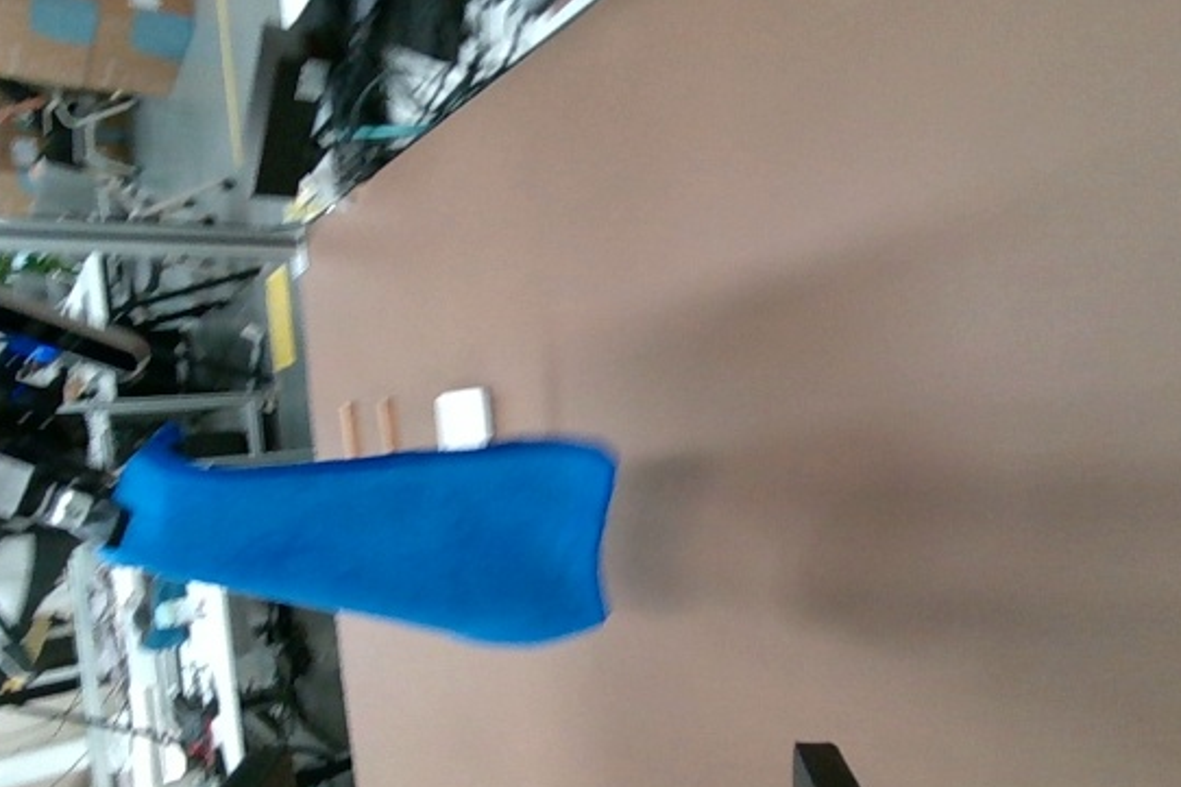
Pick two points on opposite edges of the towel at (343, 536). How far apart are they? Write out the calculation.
True size ≈ 31.7 cm
Edge pixels: (125, 529), (602, 545)
Size in pixels = √((602 - 125)² + (545 - 529)²) = 477 px
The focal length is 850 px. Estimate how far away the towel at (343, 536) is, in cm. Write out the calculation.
Depth = focal length · true size / size in pixels = 850 · 31.7 / 477 = 56.5 cm
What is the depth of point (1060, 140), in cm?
43.4
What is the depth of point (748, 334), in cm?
62.0
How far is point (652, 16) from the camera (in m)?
0.667
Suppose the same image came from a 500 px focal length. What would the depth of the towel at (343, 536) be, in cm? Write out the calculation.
Depth = focal length · true size / size in pixels = 500 · 31.7 / 477 = 33.2 cm
